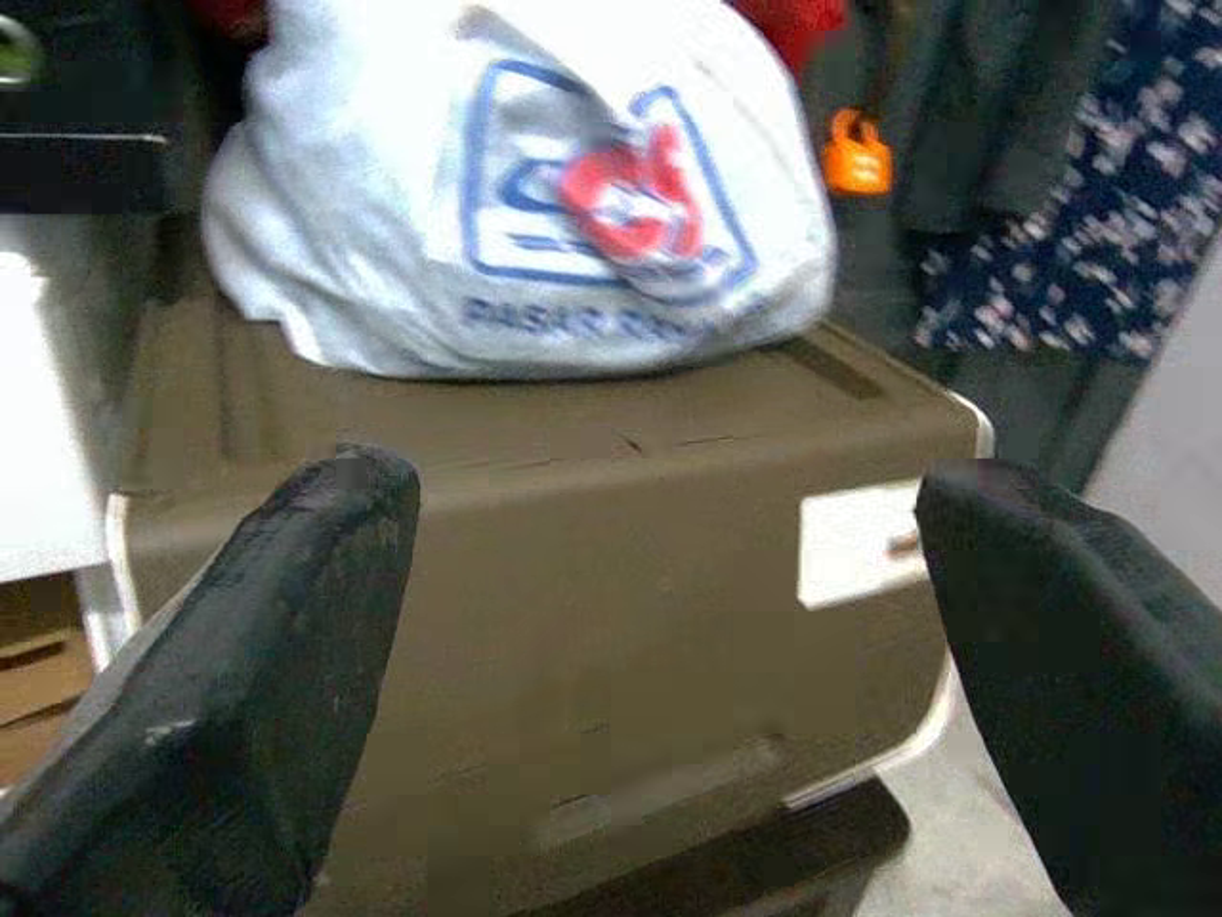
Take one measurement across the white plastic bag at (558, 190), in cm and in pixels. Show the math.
Actual size ≈ 34.8 cm
Edges: (205, 190), (823, 190)
Apparent size = 823 - 205 = 618 px
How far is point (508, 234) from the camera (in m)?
0.364
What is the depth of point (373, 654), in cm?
8.1
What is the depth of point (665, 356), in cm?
42.3
